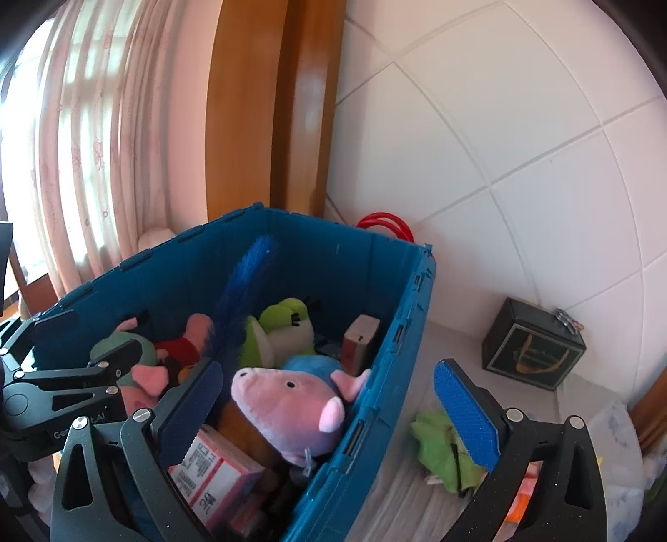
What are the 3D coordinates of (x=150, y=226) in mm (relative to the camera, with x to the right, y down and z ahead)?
(-962, -309, 1120)

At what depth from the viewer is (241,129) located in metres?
0.638

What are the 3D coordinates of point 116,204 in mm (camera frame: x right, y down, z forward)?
(-955, -356, 815)

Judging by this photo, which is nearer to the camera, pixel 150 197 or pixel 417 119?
pixel 417 119

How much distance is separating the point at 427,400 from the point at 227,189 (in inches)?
33.82

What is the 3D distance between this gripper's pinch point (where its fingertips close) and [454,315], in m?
0.760

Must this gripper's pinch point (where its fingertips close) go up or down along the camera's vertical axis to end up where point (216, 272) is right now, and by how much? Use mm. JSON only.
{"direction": "up", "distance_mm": 59}

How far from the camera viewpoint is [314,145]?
618 millimetres

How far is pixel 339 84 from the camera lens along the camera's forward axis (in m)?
0.594

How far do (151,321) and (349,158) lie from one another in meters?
0.663

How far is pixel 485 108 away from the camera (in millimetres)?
456

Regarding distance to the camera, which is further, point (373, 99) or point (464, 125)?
point (373, 99)

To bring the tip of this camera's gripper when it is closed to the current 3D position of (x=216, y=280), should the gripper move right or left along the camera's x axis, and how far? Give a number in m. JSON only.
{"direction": "left", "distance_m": 0.219}

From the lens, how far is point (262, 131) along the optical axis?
0.614m

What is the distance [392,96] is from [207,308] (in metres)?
0.706

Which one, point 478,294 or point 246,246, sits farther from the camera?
point 478,294

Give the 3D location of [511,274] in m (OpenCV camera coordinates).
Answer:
(0.539, -0.029, 0.617)

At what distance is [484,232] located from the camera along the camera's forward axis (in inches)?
24.17

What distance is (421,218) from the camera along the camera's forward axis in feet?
2.259

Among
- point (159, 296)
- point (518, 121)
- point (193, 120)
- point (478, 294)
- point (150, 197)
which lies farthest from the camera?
point (150, 197)

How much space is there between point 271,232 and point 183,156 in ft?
3.012

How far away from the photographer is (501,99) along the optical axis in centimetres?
41.9

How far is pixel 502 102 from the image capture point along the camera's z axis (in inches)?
16.58

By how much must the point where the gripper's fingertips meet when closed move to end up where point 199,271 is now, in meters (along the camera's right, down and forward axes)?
(-0.235, -0.059, 0.294)

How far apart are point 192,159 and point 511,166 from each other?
1.299m

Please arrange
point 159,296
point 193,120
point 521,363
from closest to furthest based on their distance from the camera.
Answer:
point 159,296 → point 521,363 → point 193,120

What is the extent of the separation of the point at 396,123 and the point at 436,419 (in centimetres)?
74.9
